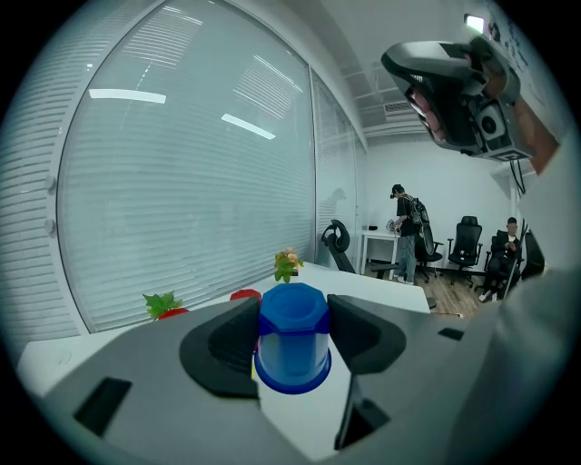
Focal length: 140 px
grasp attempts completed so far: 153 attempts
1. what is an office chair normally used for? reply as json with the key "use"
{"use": "sitting on"}
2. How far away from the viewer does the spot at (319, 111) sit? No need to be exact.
81 cm
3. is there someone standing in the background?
yes, there is
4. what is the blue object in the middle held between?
it's held between the two dark gripper fingers.
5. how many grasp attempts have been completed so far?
153 attempts
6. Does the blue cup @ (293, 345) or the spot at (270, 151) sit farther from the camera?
The spot at (270, 151)
